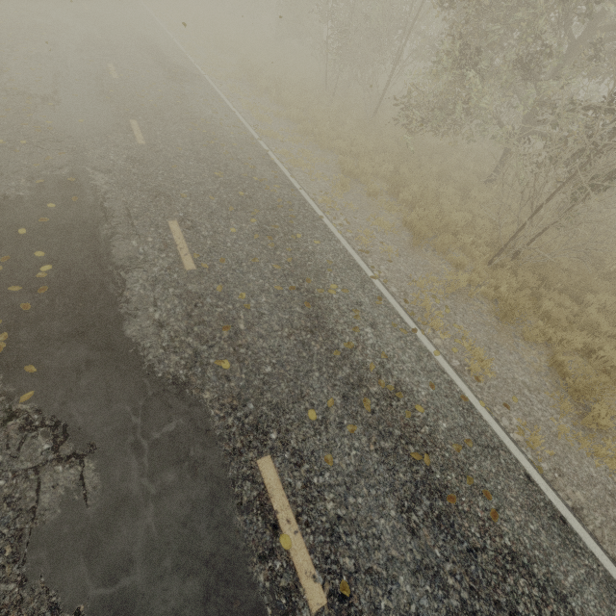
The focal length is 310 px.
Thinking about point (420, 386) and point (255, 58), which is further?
point (255, 58)

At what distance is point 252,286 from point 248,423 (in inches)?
99.2

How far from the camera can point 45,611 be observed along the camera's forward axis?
2.67 m

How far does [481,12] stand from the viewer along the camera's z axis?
339 inches

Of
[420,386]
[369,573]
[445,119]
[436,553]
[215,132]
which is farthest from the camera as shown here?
[445,119]

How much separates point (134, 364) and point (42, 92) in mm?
9894

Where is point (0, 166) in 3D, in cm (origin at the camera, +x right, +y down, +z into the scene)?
(-639, -293, 640)

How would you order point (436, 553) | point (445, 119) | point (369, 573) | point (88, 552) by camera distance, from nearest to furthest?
point (88, 552) → point (369, 573) → point (436, 553) → point (445, 119)

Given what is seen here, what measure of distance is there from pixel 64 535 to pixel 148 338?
7.67ft

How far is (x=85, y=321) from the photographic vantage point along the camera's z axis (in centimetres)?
449

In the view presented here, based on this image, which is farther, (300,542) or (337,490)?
(337,490)

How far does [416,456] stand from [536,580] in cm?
179

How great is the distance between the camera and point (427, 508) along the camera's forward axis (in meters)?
3.86

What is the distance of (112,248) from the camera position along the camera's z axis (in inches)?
217

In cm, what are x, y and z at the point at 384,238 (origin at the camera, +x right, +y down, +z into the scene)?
(206, -187, 827)

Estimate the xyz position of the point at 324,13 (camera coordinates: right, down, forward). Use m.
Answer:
(0.74, -12.96, 13.57)

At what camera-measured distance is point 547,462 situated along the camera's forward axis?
16.2ft

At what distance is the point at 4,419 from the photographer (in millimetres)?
3527

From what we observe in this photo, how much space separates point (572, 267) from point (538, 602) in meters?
9.11

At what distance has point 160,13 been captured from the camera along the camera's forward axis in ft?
64.1

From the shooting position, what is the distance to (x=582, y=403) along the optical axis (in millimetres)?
5949

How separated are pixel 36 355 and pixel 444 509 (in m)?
5.64

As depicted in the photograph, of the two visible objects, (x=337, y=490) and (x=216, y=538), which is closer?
(x=216, y=538)
